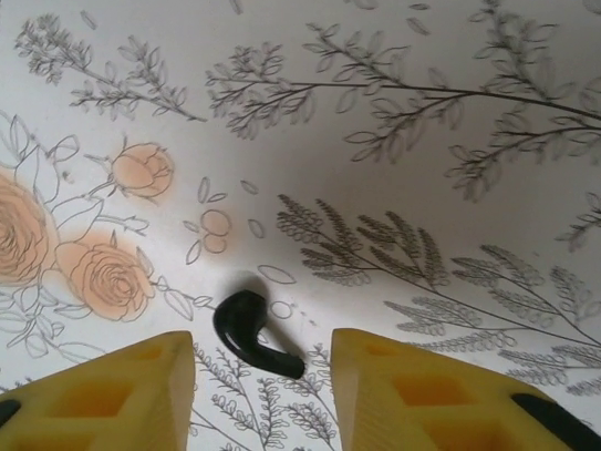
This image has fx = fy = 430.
Question: Say someone nudges the floral cloth @ <400, 53> straight toward the middle of the picture. Would it slide right or left?
Options: left | right
Answer: left

Question: With the camera held level facing north, which way from centre lies the floral cloth @ <400, 53>, east or west?
Options: east | west
Answer: east

